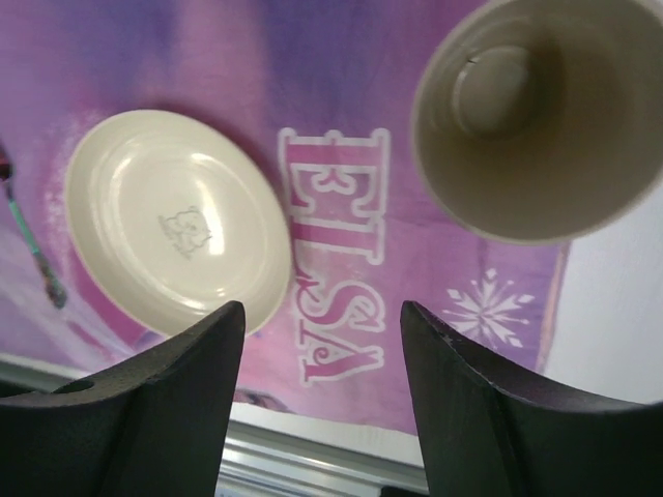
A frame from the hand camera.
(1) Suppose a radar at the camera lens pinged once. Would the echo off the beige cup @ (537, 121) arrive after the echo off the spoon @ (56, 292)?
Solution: No.
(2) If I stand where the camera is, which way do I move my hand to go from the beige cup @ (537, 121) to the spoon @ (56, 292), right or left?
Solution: Left.
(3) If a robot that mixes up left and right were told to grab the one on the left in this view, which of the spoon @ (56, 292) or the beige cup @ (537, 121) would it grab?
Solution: The beige cup.
